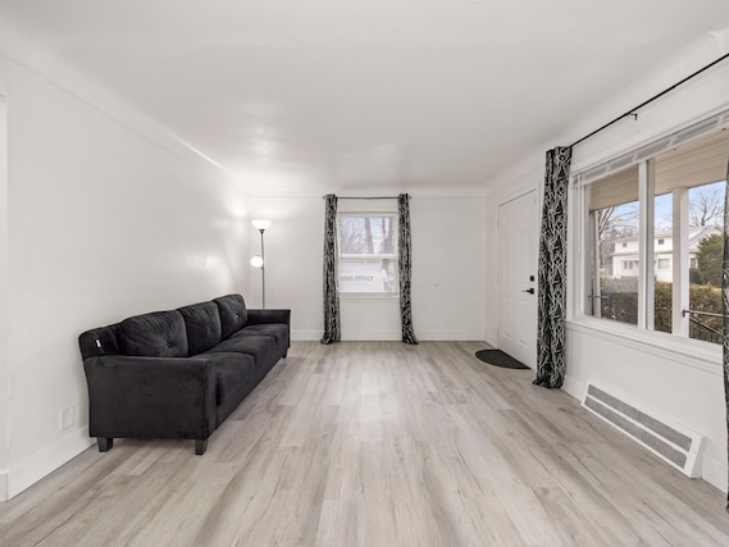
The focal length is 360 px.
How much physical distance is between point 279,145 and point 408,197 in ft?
8.25

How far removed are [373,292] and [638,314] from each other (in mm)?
3783

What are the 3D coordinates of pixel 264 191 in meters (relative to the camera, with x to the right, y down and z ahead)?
(-1.61, -1.33, 5.82)

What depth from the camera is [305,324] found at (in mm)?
5928

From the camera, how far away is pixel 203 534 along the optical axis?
65.5 inches

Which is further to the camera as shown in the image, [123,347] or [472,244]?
[472,244]

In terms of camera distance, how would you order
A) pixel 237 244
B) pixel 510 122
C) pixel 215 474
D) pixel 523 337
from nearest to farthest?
pixel 215 474, pixel 510 122, pixel 523 337, pixel 237 244

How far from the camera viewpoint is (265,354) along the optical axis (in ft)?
11.8

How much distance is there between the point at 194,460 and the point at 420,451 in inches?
58.2

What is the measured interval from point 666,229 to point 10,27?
4.28 m

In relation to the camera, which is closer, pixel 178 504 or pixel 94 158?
pixel 178 504

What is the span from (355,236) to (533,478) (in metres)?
4.45

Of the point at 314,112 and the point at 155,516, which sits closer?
the point at 155,516

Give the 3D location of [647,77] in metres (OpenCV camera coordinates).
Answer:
(1.93, -1.34, 2.38)

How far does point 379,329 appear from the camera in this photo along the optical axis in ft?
19.4

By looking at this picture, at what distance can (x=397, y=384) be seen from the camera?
3.74 metres

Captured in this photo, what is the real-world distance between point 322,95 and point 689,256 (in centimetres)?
285

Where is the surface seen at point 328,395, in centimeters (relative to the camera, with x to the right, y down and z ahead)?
(-34, 118, 346)

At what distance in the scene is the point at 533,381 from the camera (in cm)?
379

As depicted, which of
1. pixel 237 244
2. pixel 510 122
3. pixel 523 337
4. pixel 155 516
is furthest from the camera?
pixel 237 244

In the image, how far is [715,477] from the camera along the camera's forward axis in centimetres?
196

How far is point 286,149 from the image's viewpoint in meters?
3.89

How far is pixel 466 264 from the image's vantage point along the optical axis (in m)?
5.85
